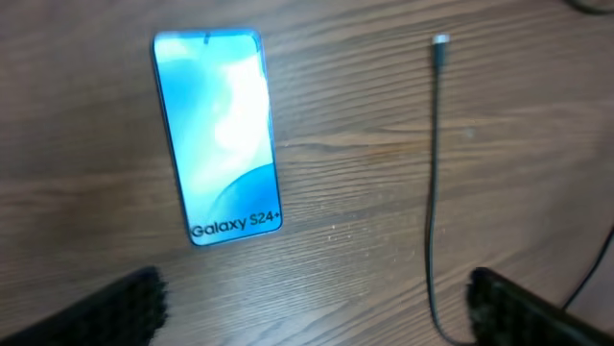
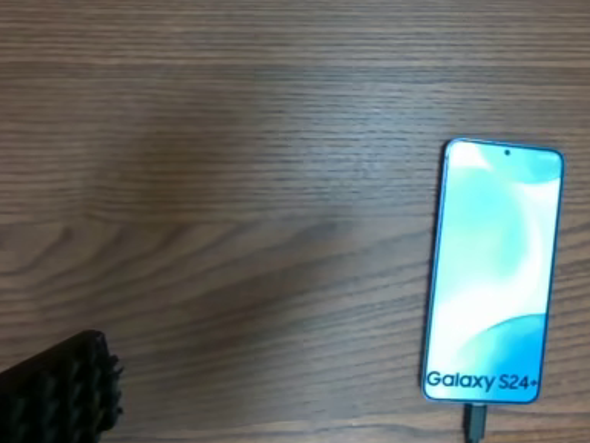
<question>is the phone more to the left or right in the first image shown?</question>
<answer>left</answer>
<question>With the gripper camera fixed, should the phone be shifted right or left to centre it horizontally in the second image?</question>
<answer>left</answer>
